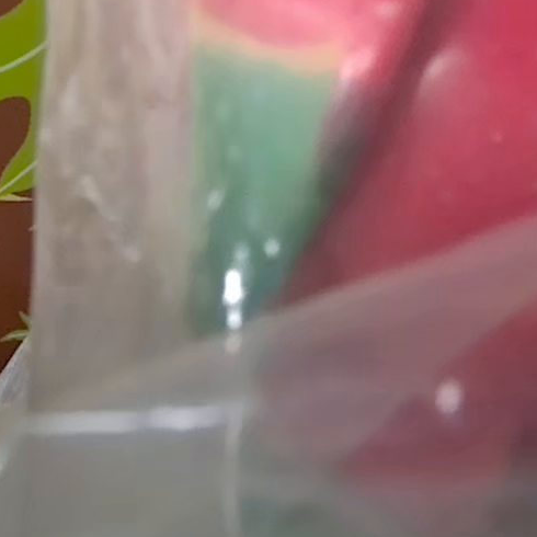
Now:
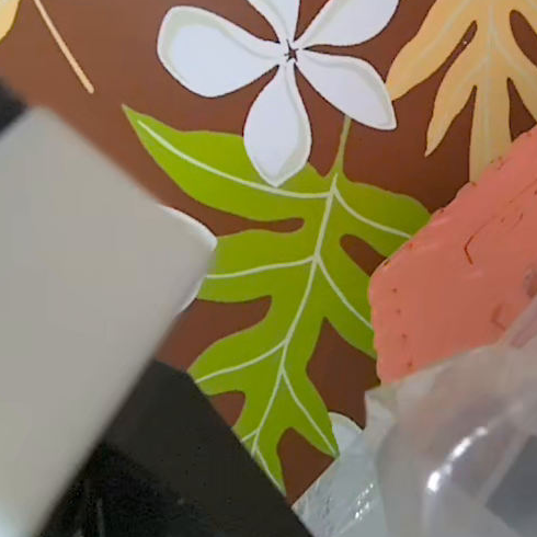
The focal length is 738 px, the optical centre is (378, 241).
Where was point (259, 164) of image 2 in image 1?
out of view
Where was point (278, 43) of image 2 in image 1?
out of view
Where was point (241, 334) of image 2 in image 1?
out of view
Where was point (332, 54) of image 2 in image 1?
out of view
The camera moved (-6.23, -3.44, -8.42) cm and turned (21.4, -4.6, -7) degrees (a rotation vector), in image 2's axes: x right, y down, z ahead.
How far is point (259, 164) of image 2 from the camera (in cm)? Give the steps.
In image 1: out of view, so can't triangulate
Estimated depth ≈ 45.6 cm
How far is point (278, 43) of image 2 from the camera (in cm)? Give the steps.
In image 1: out of view, so can't triangulate
Estimated depth ≈ 44.7 cm
